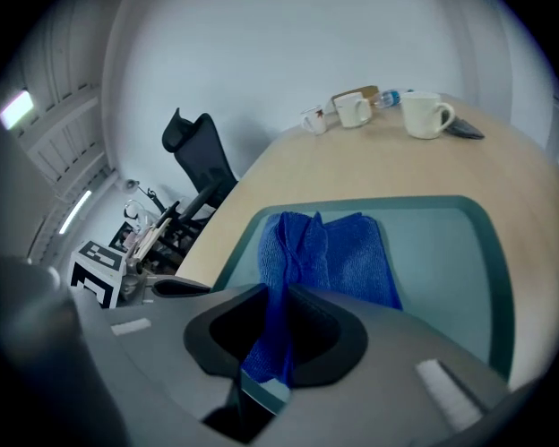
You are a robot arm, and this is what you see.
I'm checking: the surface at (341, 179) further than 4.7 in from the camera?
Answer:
yes
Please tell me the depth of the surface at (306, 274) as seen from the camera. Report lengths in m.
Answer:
0.116 m from the camera.
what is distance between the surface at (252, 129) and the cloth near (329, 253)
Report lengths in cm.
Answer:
Looks like 98.8 cm.
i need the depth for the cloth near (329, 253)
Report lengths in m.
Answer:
0.136 m from the camera.
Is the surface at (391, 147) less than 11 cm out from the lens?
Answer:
no
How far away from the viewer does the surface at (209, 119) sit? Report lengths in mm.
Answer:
Around 521 mm.
